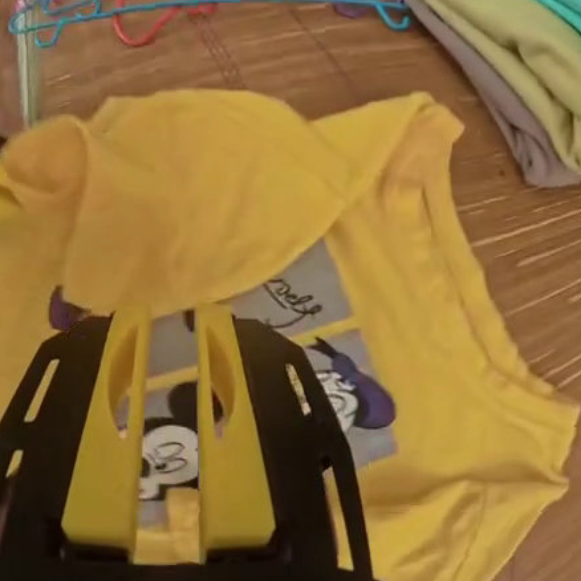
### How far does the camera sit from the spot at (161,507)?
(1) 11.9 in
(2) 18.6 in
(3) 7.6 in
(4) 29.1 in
(3)

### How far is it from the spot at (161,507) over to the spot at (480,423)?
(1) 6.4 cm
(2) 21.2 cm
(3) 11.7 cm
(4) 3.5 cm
(2)

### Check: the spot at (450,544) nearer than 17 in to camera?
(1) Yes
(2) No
(1)

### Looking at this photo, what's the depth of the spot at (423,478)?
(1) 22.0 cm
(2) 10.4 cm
(1)

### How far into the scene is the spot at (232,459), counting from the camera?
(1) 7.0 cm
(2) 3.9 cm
(1)

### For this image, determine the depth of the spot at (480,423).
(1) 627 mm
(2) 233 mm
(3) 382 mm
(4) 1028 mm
(2)

